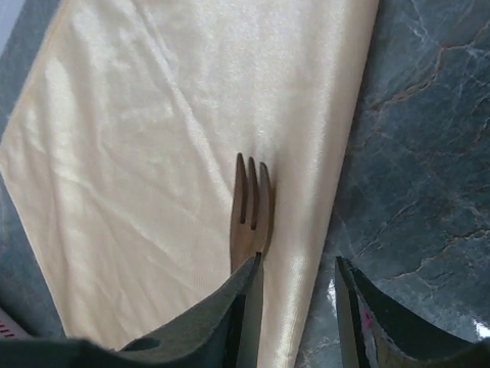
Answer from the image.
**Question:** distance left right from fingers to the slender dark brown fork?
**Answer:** 2.1 centimetres left

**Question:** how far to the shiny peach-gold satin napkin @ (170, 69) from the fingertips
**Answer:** 12.6 centimetres

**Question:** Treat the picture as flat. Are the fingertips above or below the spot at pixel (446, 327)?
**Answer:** above

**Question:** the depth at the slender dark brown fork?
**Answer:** 18.0 centimetres

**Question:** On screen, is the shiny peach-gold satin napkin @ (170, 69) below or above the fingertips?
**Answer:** above

